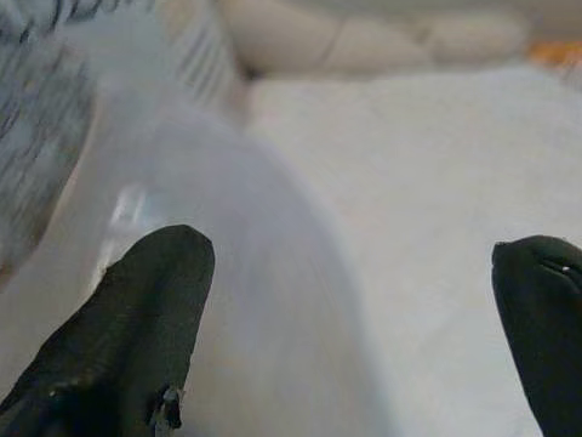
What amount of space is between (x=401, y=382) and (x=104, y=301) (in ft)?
1.147

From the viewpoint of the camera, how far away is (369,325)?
0.435 meters

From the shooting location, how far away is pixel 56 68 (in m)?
0.308

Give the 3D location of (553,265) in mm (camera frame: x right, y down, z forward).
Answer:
(43, 8, 78)

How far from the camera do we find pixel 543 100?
0.896 metres

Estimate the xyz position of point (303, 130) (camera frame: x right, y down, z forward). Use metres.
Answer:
(0.023, -0.145, 0.817)

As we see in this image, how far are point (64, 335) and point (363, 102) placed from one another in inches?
34.71

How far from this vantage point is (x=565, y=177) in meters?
0.664

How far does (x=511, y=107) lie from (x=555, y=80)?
7.64 inches

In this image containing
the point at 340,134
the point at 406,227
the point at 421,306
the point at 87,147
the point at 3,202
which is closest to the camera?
the point at 3,202

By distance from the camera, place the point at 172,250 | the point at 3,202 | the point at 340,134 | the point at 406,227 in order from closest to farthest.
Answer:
the point at 172,250 < the point at 3,202 < the point at 406,227 < the point at 340,134

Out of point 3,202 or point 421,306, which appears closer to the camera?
point 3,202

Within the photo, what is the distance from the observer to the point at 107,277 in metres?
0.080

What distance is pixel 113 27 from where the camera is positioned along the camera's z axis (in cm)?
40.6

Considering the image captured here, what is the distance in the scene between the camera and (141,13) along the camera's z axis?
0.481 m

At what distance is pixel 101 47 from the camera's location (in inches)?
14.68

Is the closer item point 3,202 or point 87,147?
point 3,202

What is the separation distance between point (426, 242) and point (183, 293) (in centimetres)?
48.6

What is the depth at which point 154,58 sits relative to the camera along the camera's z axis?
484 millimetres

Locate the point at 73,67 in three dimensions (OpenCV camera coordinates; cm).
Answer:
(-14.1, -9.8, 32.7)

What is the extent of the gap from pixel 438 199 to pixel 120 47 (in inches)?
15.94

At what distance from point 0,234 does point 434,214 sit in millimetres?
473
